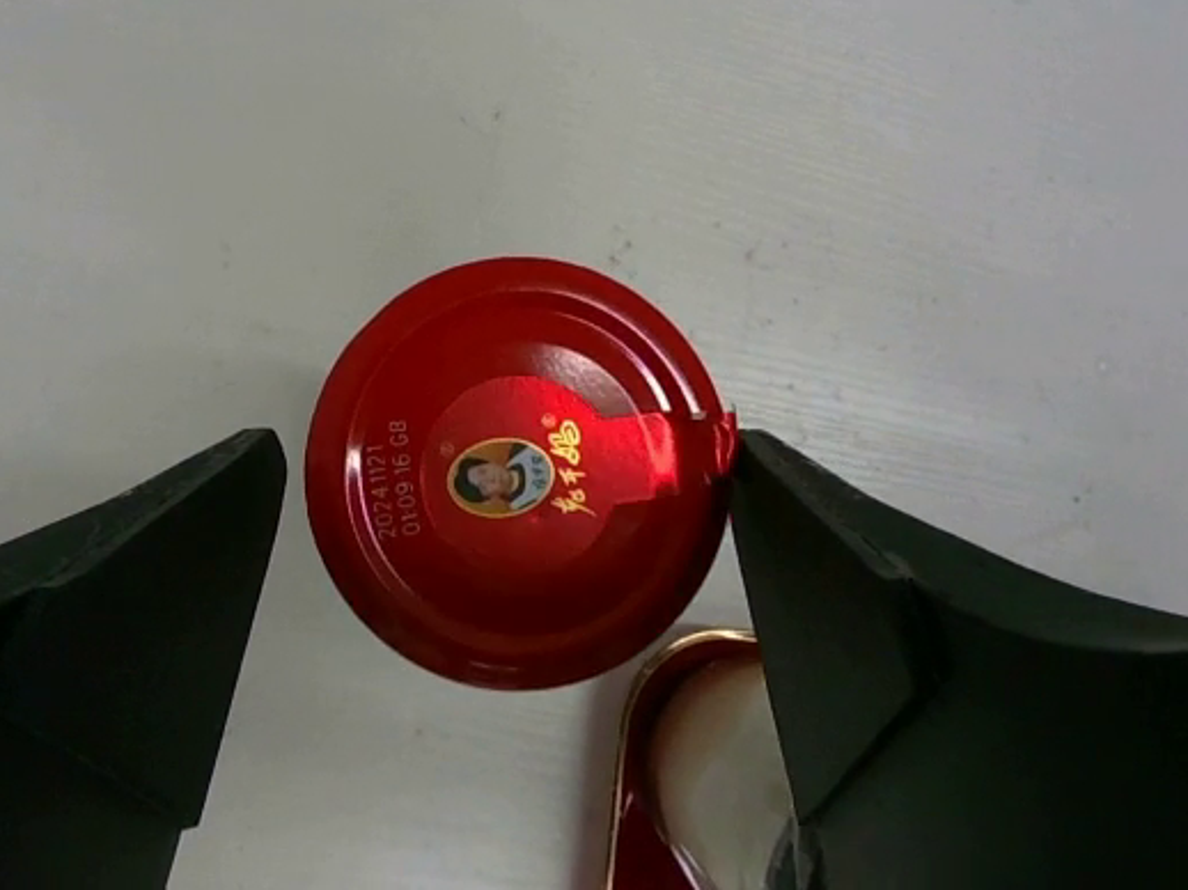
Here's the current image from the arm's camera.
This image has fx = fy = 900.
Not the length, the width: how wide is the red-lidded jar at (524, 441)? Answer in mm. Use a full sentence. The width of the red-lidded jar at (524, 441) is 65 mm.
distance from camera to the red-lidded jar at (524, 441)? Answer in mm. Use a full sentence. The z-distance from the camera to the red-lidded jar at (524, 441) is 135 mm.
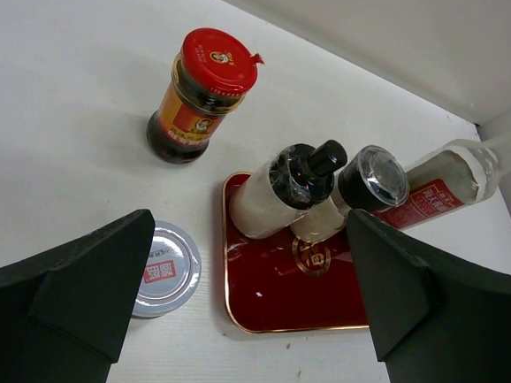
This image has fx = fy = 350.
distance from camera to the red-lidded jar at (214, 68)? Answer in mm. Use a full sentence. The z-distance from the camera to the red-lidded jar at (214, 68) is 269 mm.
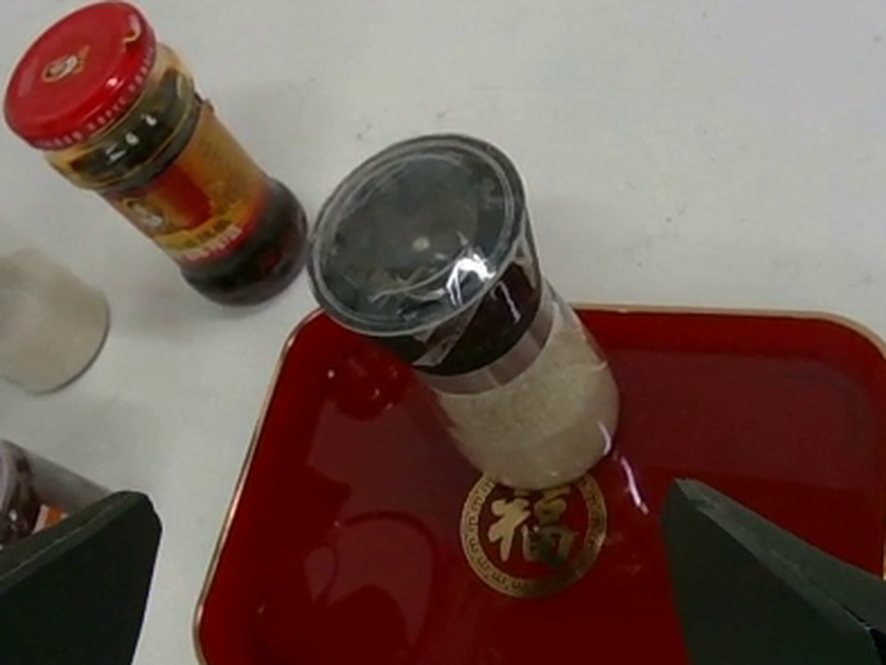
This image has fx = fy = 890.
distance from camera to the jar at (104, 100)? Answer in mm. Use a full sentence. The z-distance from the camera to the jar at (104, 100) is 315 mm.
